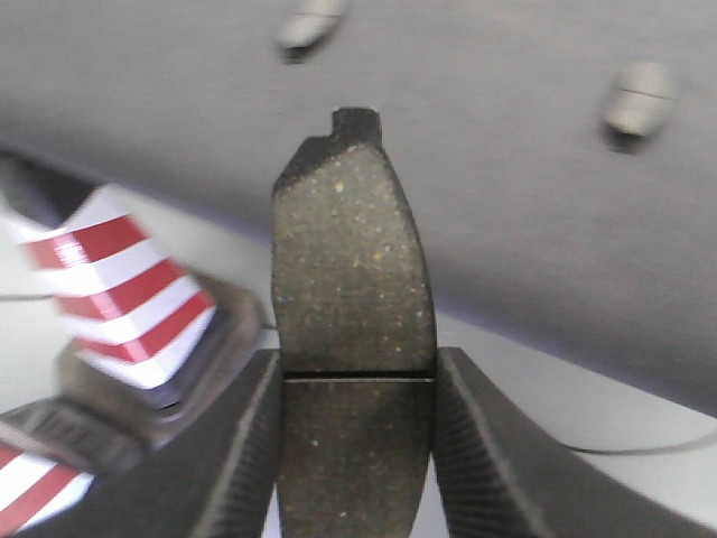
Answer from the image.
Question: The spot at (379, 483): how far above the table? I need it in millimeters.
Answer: 191 millimetres

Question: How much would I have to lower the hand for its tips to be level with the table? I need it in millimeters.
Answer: 205 millimetres

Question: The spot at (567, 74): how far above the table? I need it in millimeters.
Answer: 0 millimetres

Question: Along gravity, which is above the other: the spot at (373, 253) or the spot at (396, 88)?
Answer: the spot at (373, 253)

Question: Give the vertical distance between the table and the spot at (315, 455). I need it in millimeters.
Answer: 198 millimetres

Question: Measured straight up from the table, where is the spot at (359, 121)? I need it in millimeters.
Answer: 235 millimetres

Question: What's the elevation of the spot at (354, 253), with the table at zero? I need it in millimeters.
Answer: 225 millimetres

